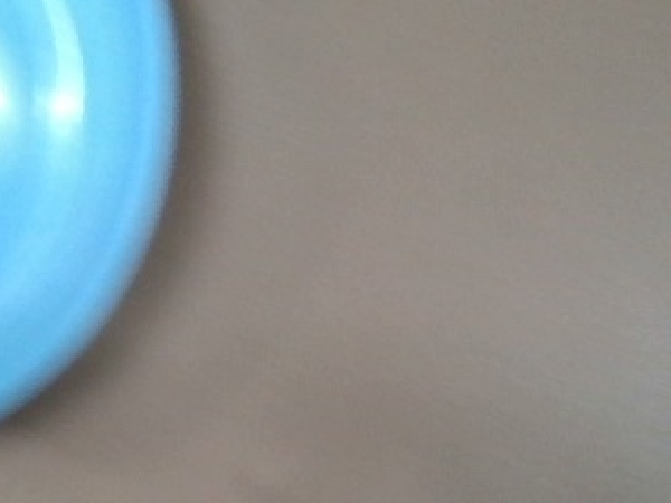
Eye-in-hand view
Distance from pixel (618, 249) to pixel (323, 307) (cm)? 8.1
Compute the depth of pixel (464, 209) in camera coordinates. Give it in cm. 24.6
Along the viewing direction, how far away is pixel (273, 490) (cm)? 24.5
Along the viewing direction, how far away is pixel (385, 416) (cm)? 24.6
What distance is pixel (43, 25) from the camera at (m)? 0.230
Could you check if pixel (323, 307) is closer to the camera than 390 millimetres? yes
